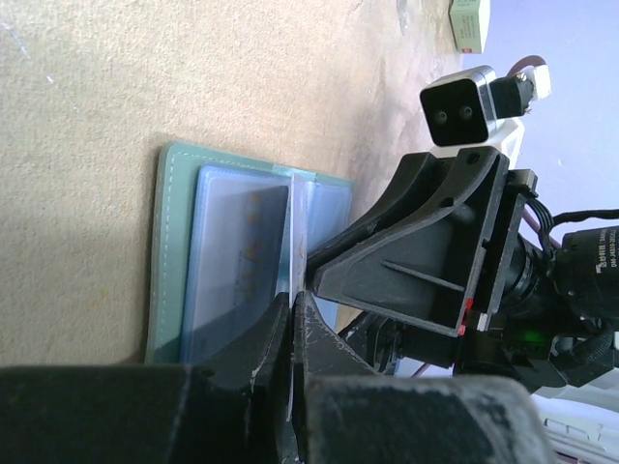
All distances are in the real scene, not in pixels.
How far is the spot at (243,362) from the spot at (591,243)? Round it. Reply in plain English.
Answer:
23 cm
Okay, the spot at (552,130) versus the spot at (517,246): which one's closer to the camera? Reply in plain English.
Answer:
Should be the spot at (517,246).
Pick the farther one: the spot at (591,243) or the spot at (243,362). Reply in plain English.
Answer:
the spot at (591,243)
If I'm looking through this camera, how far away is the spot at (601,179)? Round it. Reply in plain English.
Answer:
I'd say 55 cm.
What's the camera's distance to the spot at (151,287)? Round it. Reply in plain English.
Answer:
The depth is 12 cm.
